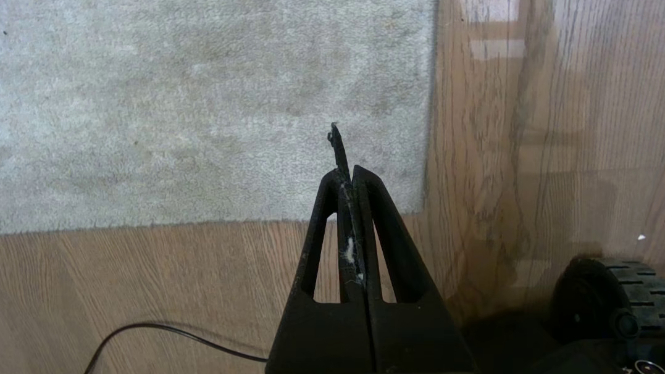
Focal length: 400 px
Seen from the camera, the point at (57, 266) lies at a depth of 21 in.
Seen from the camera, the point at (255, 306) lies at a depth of 22 in.
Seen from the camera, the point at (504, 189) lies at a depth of 19 in.
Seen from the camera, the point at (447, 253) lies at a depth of 21 in.
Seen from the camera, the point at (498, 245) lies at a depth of 21 in.
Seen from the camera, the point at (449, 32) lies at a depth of 17 in.
